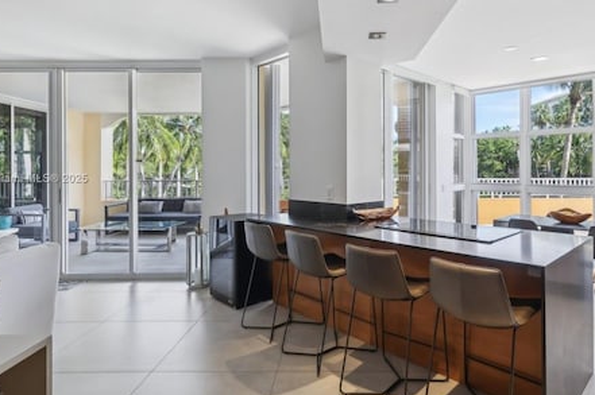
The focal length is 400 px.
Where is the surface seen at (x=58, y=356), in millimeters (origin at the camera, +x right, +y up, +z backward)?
(-1759, -1183, -3330)

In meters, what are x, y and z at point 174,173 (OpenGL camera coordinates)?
(-1.96, 0.41, -6.89)

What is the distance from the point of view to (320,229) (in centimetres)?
334

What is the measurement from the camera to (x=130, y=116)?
5444 mm

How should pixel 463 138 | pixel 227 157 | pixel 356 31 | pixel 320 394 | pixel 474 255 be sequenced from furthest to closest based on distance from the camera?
pixel 463 138 → pixel 227 157 → pixel 356 31 → pixel 320 394 → pixel 474 255

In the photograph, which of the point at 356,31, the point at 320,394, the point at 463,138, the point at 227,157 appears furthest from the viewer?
the point at 463,138

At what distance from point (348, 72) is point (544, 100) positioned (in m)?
3.72

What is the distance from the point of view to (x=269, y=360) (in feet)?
9.96

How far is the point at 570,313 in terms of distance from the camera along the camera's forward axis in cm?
210

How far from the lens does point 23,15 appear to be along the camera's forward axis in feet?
13.0

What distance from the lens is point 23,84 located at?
5.77 meters

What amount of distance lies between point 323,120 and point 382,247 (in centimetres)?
159

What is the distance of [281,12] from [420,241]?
239 cm

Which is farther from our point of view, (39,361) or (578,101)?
(578,101)

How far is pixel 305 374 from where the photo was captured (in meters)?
2.81

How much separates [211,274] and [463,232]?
2.91 m

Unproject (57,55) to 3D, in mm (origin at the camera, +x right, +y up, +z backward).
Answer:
(-2897, 1745, -5267)

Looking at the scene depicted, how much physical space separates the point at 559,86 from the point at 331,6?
15.2 feet

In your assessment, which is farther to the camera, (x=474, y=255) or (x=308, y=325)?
(x=308, y=325)

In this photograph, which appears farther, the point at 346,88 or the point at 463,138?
the point at 463,138

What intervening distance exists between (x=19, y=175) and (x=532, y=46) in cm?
643

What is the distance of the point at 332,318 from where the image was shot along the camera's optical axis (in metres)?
3.59

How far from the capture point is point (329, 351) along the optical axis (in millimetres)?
3127
